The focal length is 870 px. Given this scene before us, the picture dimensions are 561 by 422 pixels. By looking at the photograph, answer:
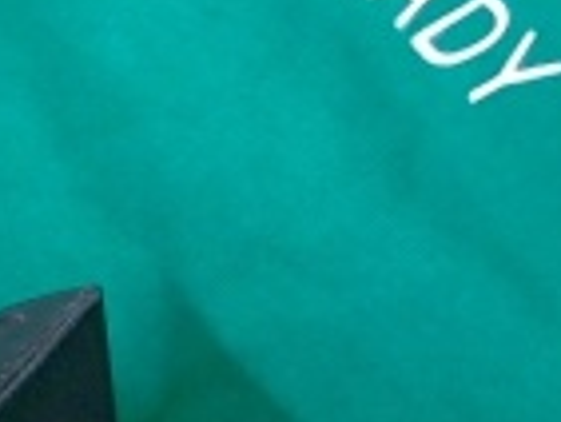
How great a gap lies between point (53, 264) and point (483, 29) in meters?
0.076

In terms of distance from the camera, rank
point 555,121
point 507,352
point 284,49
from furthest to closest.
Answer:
point 284,49 > point 555,121 > point 507,352

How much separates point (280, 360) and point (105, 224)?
0.032 m

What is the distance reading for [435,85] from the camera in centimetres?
13.6

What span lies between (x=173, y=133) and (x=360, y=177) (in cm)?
3.0

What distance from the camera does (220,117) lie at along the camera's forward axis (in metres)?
0.138

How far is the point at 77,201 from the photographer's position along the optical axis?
0.439 feet

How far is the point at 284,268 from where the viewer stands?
11.9 centimetres

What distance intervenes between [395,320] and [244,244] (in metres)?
0.024

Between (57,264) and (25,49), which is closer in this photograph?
(57,264)

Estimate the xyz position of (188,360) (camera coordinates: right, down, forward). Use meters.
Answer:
(-0.011, 0.020, 0.115)

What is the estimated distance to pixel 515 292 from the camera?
0.112m

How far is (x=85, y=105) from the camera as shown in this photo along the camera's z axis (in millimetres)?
144

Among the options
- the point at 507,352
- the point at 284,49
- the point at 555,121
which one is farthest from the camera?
the point at 284,49

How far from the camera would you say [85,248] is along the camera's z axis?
128 millimetres

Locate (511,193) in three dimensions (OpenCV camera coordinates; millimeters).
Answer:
(33, -3, 121)

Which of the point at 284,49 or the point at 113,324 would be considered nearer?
the point at 113,324

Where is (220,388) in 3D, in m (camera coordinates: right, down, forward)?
(-0.007, 0.023, 0.114)

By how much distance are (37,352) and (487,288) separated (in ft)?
0.190

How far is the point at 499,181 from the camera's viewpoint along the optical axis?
122 millimetres

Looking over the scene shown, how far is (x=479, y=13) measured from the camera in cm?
14.2

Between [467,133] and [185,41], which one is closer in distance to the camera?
[467,133]

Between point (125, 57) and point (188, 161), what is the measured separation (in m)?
0.027
